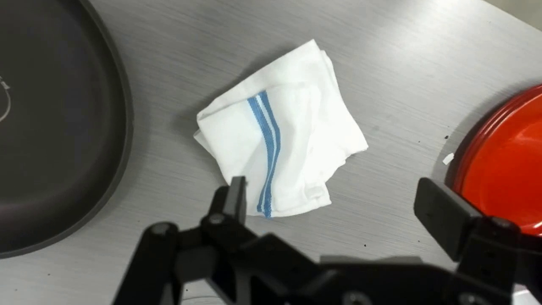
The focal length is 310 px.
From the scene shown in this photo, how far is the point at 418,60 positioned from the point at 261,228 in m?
0.282

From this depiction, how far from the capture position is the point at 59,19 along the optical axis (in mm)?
299

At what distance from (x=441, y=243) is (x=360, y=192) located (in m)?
0.277

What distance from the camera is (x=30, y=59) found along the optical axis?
12.19 inches

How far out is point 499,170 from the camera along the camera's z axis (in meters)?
0.416

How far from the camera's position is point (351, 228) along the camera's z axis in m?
0.429

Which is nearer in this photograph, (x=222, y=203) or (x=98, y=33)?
(x=222, y=203)

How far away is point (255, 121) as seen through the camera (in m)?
0.342

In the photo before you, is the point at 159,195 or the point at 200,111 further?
the point at 159,195

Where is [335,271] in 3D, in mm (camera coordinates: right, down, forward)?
(18, 33, 86)

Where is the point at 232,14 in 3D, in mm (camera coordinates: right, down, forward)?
(-41, -146, 324)

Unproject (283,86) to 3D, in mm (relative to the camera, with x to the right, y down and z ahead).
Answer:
(12, -72, 332)

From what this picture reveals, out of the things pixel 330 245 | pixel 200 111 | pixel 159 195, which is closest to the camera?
pixel 200 111

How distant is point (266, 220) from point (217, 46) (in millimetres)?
221

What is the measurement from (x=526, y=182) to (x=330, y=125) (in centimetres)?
29.5

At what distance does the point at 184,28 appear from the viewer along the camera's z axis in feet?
1.056

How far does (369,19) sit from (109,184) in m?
0.330

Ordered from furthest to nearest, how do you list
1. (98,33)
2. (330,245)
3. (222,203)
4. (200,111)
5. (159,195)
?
(330,245) > (159,195) > (200,111) > (98,33) > (222,203)

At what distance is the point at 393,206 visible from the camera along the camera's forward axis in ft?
1.399

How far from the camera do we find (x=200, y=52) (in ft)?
1.087

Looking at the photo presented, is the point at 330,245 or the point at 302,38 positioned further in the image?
the point at 330,245

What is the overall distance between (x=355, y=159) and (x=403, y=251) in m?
0.171

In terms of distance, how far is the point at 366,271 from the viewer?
93 mm
